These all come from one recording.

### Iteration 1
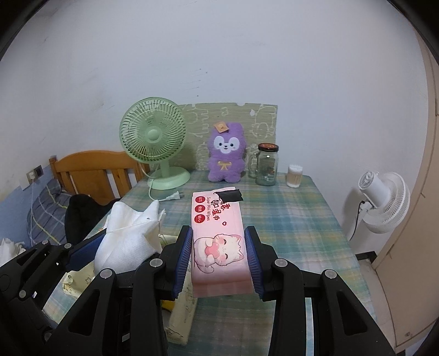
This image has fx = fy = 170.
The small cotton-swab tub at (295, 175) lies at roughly 21.7 in from the camera.
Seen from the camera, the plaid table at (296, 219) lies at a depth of 16.7 in.

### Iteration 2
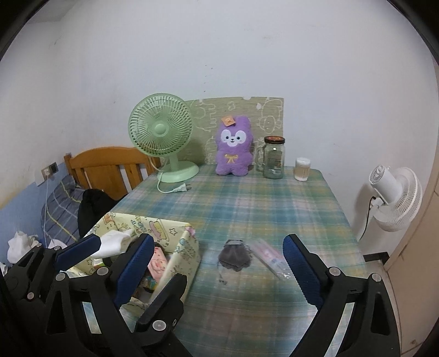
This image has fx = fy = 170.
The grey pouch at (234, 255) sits 10.9 in from the camera.
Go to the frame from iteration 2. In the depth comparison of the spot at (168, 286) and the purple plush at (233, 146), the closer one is the spot at (168, 286).
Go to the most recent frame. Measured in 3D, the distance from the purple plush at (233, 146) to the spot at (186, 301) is 19.4 in.
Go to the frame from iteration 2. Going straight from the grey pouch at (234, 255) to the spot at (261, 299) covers 3.6 in.
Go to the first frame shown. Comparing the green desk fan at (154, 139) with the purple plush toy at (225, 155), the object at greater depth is the purple plush toy.
